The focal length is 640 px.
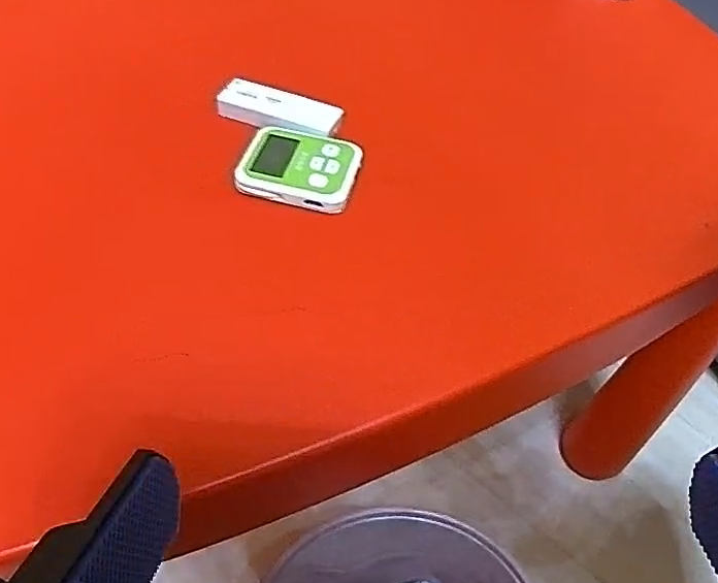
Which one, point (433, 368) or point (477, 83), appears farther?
point (477, 83)

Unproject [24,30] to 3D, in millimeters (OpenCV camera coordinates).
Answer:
(-208, -155, 323)

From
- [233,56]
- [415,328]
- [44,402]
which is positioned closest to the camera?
[44,402]

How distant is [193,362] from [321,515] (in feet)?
1.567

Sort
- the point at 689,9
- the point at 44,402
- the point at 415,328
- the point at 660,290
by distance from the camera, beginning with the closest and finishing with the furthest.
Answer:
the point at 44,402, the point at 415,328, the point at 660,290, the point at 689,9

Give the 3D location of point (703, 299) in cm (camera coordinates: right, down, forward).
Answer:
(16.5, 0.4, 27.4)

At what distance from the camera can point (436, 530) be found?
45.0cm

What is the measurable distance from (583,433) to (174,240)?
57.0 cm

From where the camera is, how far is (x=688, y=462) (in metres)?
0.709

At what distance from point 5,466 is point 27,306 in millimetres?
62

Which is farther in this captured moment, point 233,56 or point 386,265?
point 233,56

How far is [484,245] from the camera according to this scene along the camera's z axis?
0.250 meters

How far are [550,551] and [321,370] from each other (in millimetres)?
543

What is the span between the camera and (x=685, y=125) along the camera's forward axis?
0.330 metres

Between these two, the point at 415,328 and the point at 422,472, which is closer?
the point at 415,328

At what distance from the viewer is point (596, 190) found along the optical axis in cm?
28.1

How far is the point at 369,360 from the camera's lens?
21.1cm

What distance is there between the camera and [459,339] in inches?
8.65

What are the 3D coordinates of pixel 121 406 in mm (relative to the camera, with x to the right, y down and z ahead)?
(-77, 36, 191)

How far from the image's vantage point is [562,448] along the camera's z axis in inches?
28.01

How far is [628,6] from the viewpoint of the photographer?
431 mm

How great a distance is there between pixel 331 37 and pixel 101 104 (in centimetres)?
13.4

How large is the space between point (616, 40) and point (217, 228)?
0.311 m
